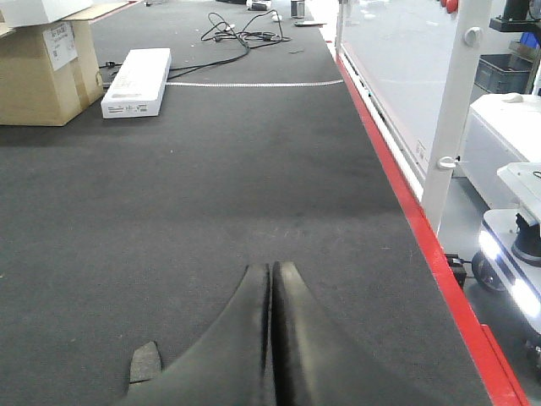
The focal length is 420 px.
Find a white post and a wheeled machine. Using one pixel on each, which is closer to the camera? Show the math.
White post: at (461, 101), depth ≈ 60.9 cm
Wheeled machine: at (516, 245), depth ≈ 129.9 cm
Compare the depths: 60.9 < 129.9
Answer: white post
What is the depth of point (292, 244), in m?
0.640
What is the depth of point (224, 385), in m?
0.065
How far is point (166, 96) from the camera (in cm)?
122.2
